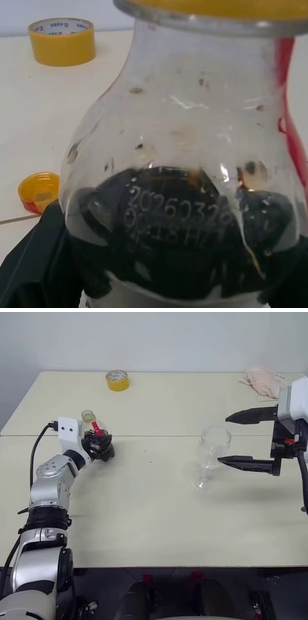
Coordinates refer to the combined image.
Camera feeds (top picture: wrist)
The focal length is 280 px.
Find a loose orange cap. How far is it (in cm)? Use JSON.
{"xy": [38, 191], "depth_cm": 19.0}
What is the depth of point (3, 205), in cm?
19.0
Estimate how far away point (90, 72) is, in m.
0.361
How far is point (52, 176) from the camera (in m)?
0.195
